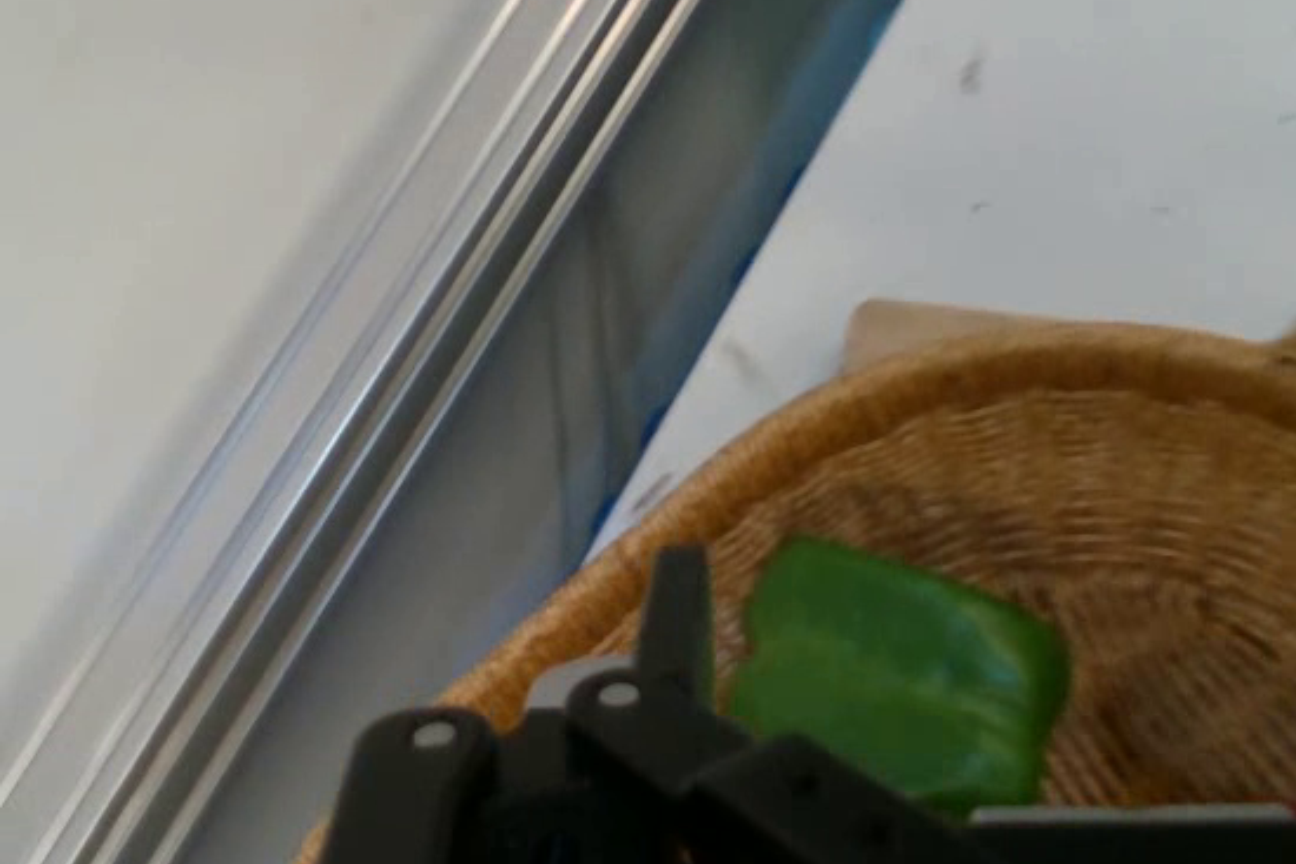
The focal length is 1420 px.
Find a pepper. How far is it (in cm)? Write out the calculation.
Position in the image: (929, 681)
Endpoints: (745, 615), (1047, 736)
Span in pixels = √((1047 − 745)² + (736 − 615)²) = 325 px
Physical span ≈ 7.8 cm
Depth = focal length × physical span ÷ span in pixels = 1420 × 7.8 ÷ 325 = 34.1 cm
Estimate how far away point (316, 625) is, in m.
0.565
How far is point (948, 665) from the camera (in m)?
0.339
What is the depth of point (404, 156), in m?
0.613
